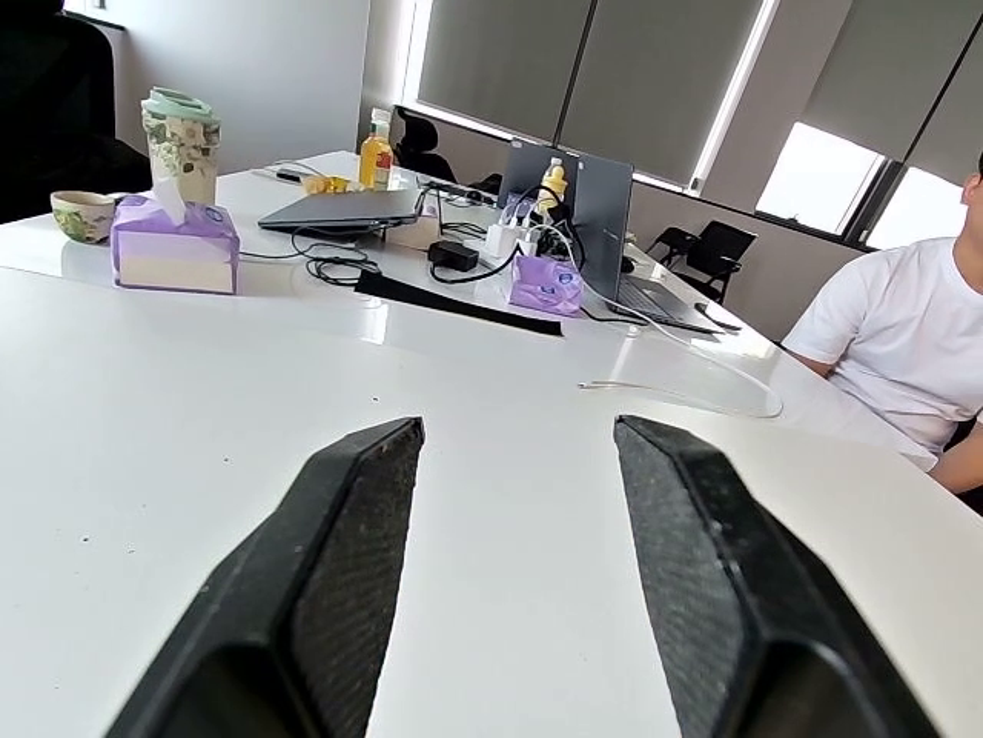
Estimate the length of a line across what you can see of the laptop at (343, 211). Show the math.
Real size ≈ 23.1 cm
Opposite edges: (267, 216), (417, 208)
Size in pixels = √((417 − 267)² + (216 − 208)²) = 150 px
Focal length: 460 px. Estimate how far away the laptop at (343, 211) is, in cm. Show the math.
Depth = focal length × real size ÷ size in pixels = 460 × 23.1 ÷ 150 = 70.8 cm
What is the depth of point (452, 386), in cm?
44.0
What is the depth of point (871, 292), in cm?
96.5
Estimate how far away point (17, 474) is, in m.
0.23
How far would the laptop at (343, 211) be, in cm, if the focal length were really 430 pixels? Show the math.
Depth = focal length × real size ÷ size in pixels = 430 × 23.1 ÷ 150 = 66.2 cm
